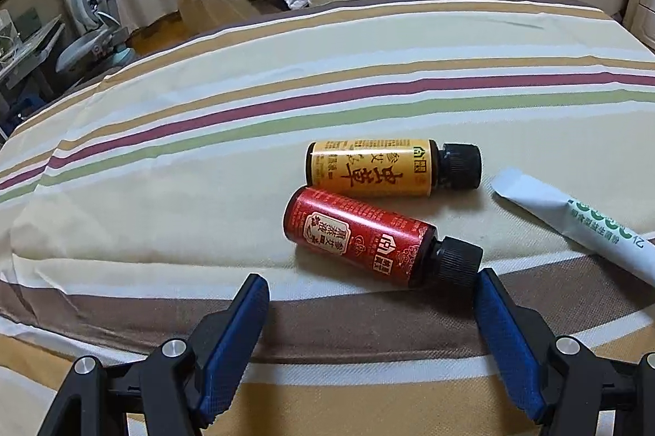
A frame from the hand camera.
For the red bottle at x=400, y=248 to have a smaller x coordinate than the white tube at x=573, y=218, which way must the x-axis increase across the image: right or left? right
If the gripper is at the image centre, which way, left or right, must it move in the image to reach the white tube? right
